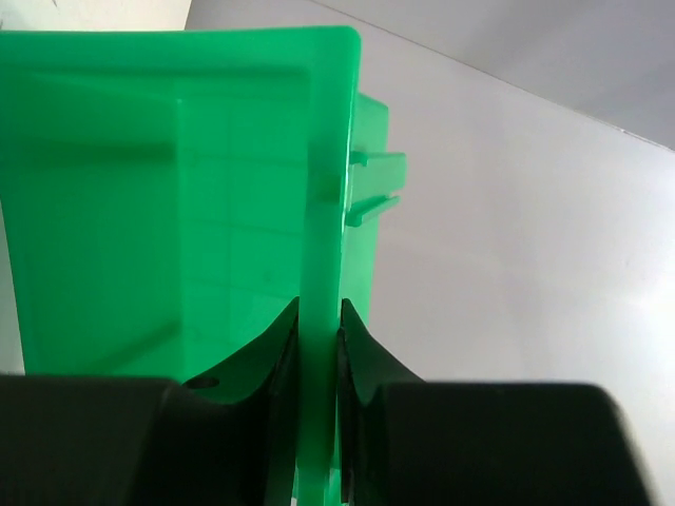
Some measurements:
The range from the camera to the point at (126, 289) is 179 millimeters.
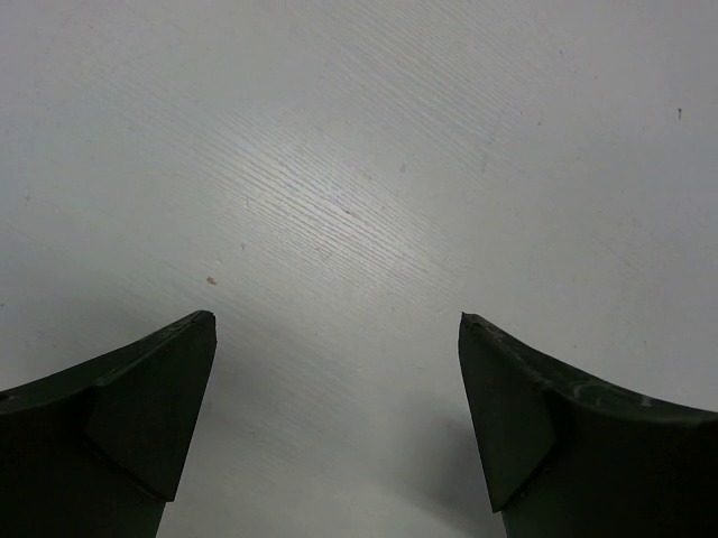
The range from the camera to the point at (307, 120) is 296 millimeters.
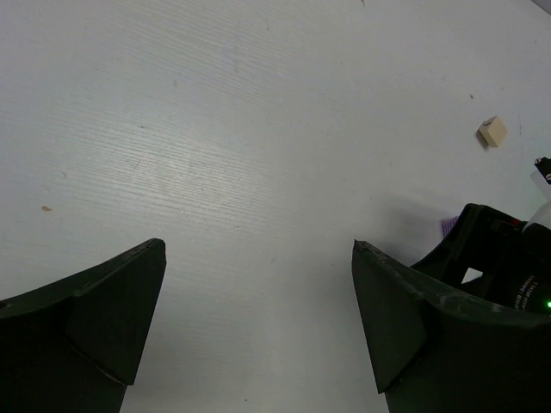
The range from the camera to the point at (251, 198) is 331 millimeters.
